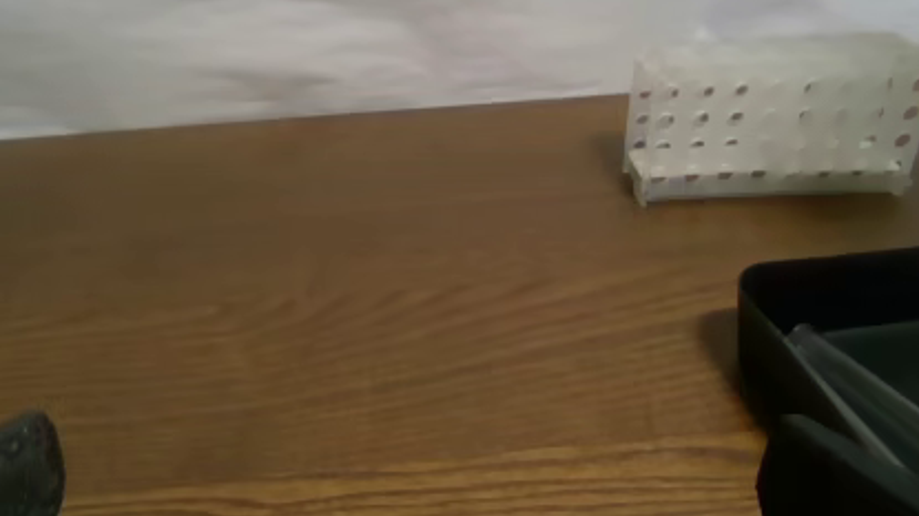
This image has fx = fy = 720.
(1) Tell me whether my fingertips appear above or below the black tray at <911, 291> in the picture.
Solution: below
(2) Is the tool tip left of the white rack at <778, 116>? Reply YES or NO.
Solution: YES
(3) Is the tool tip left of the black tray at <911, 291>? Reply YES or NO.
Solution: YES
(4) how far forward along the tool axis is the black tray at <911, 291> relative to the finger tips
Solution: 23.1 cm
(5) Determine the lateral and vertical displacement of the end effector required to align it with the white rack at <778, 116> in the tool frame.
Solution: right: 22.5 cm; down: 8.2 cm
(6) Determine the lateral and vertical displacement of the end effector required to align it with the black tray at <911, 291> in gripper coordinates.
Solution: right: 24.4 cm; down: 12.5 cm
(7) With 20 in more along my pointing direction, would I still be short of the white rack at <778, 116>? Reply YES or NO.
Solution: NO
